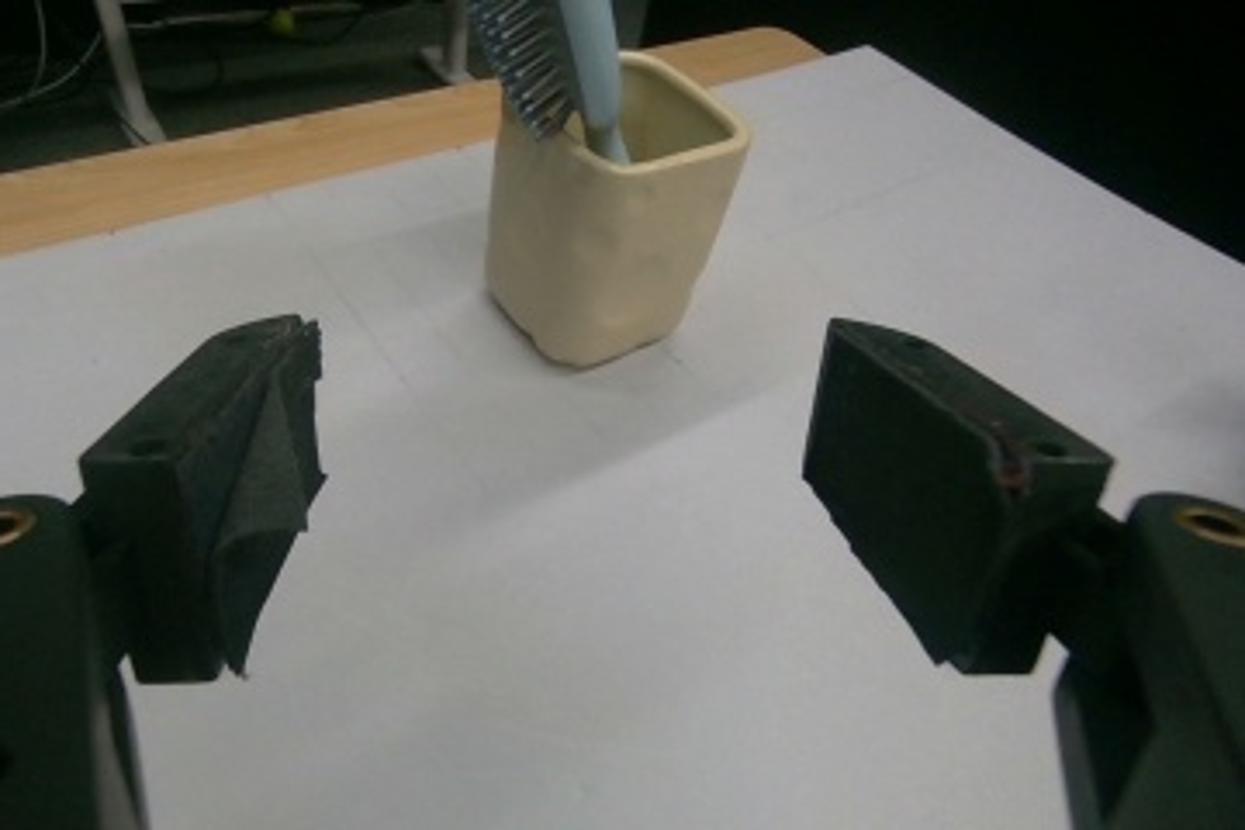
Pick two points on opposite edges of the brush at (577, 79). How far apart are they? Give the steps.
Physical size ≈ 3.9 cm
Edges: (503, 86), (620, 76)
Size in pixels = √((620 - 503)² + (86 - 76)²) = 117 px
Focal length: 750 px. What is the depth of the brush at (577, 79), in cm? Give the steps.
Distance = focal length · physical size / size in pixels = 750 · 3.9 / 117 = 25.0 cm
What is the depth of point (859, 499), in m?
0.099
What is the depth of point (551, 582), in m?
0.279
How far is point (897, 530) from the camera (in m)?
0.091
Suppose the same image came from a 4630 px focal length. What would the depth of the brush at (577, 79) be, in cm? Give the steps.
Distance = focal length · physical size / size in pixels = 4630 · 3.9 / 117 = 154.3 cm
